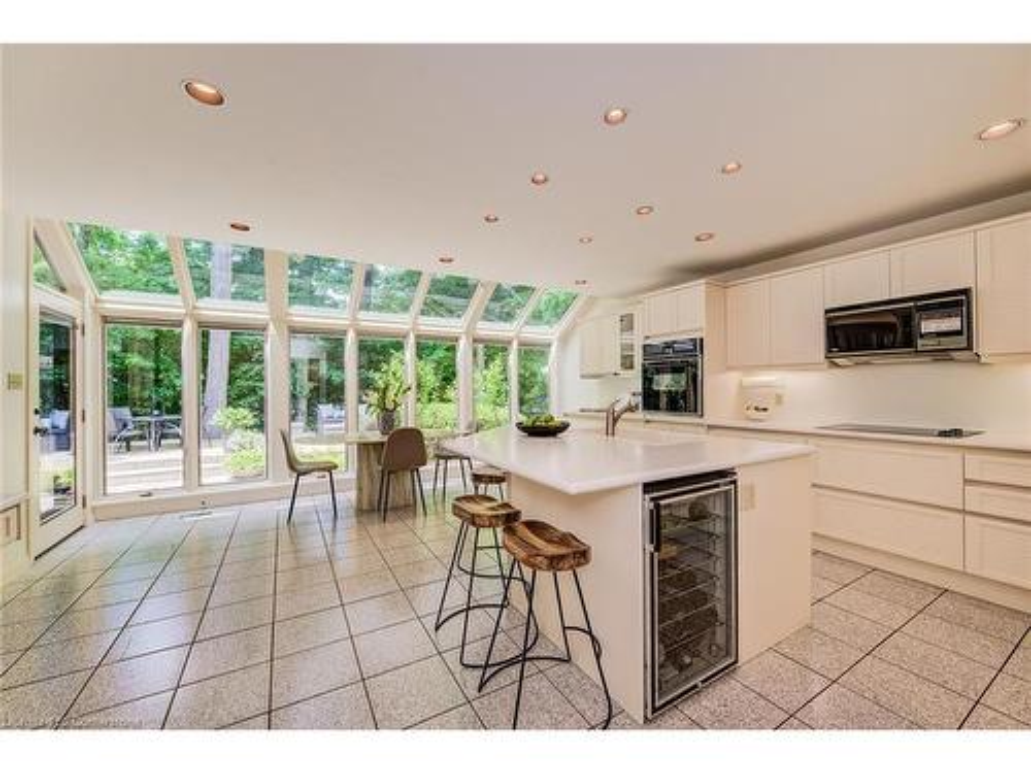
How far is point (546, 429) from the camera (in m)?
2.80
